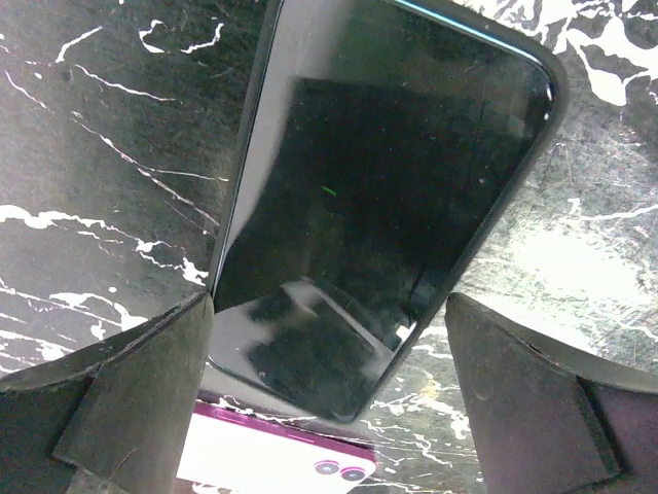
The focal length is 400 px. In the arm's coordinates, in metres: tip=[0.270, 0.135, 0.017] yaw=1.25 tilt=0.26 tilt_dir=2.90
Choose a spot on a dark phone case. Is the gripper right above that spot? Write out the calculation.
Dark phone case: pixel (463, 20)
Spot straight below the gripper: (328, 303)
Error right in the image ~ 0.035 m
Error up in the image ~ 0.092 m
Image right, in the arm's axes = (cos(yaw), sin(yaw)) = (cos(1.25), sin(1.25)) = (0.315, 0.949)
Image up, in the arm's axes = (-sin(yaw), cos(yaw)) = (-0.949, 0.315)
Move = error right * image right + error up * image up = 0.035 * (0.315, 0.949) + 0.092 * (-0.949, 0.315) = (-0.076, 0.062) m
New position = tip + move = (0.270, 0.135) + (-0.076, 0.062) = (0.194, 0.197) m
Distance to move = sqrt((-0.076)**2 + 0.062**2) = 0.098 m
Lined up (within 0.02 m)? 0.098 >= 0.02, so no
